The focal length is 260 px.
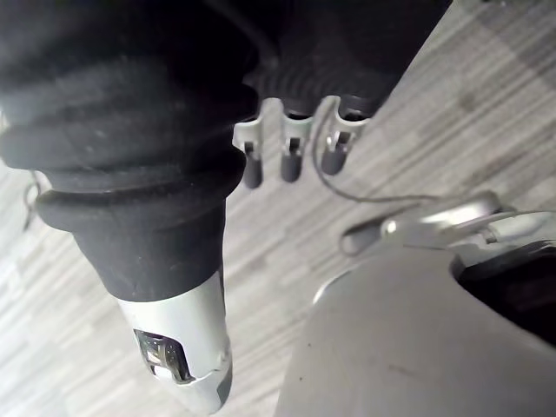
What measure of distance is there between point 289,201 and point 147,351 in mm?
544

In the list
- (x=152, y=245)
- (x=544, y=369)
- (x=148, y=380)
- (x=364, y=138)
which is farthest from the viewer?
(x=148, y=380)

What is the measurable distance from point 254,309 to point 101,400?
1.813ft

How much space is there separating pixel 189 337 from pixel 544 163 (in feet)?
2.081

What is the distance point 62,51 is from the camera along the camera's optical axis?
0.035 metres

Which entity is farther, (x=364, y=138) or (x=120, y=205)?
(x=364, y=138)

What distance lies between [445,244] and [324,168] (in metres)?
0.094

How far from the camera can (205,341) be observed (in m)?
0.068

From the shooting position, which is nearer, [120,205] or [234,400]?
[120,205]

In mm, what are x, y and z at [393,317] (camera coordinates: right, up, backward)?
(54, -44, -118)

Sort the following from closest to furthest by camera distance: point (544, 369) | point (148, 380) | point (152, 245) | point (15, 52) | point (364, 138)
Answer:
point (15, 52), point (152, 245), point (544, 369), point (364, 138), point (148, 380)

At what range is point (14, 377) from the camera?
871 mm

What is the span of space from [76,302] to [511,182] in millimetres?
1107

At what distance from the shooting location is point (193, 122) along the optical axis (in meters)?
0.046

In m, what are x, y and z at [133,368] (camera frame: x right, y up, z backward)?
(-0.375, -0.405, -0.706)

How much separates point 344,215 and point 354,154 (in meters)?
0.132

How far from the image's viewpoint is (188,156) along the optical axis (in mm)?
50

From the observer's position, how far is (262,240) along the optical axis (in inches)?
24.13

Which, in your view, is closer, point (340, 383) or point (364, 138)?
point (340, 383)

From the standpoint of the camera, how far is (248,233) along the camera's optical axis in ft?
2.053

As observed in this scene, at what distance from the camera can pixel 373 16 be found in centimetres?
6.2

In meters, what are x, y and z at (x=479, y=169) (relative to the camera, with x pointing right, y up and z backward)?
(0.377, 0.089, -0.479)

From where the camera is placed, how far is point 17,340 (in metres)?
0.873
